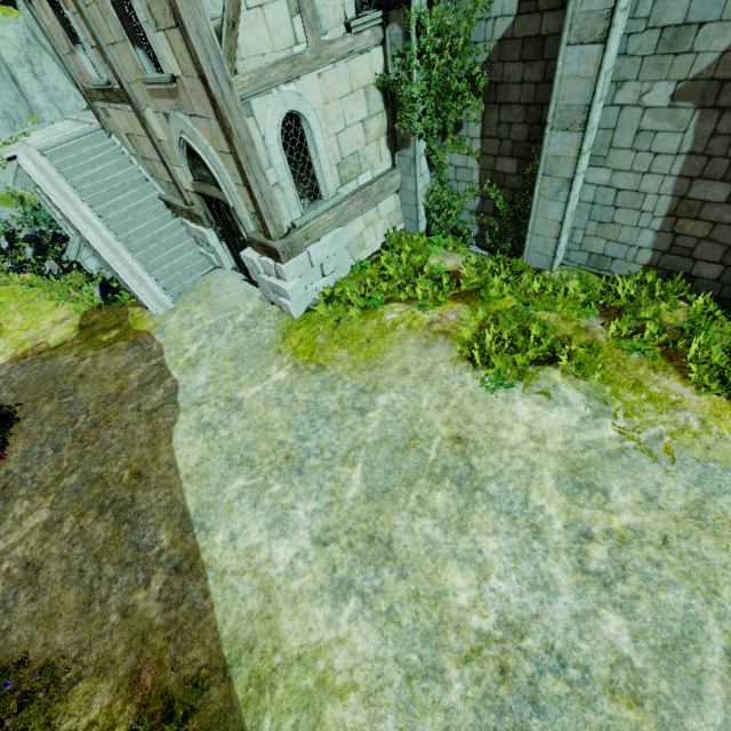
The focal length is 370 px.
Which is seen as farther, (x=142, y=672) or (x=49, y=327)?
(x=49, y=327)

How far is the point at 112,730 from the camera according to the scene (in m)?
4.46

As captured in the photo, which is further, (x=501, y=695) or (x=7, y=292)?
(x=7, y=292)

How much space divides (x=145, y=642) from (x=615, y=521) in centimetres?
653

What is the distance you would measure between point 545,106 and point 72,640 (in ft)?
38.4

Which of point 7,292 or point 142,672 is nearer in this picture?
point 142,672

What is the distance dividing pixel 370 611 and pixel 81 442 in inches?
274

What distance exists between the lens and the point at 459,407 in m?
6.40

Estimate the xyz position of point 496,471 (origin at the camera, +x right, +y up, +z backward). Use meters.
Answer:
(2.00, -1.61, -5.58)

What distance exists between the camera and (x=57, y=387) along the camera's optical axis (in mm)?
9148

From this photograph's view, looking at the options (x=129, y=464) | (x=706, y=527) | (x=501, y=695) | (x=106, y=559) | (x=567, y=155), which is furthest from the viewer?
(x=129, y=464)

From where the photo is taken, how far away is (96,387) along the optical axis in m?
8.85

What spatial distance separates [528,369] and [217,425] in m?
6.00

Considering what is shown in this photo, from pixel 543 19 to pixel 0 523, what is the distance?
13.1m

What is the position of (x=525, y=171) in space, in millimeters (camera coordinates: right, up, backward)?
(3315, 4000, -7551)

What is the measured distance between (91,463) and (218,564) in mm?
3811

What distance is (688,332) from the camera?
237 inches

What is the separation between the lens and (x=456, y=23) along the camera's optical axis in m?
6.83

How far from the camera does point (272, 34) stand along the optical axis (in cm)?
628

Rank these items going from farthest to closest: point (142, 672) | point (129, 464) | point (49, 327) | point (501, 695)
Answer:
point (49, 327)
point (129, 464)
point (142, 672)
point (501, 695)

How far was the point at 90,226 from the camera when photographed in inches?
414

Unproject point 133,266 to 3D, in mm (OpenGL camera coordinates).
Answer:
(-6722, 2857, -10570)

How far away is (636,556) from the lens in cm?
441
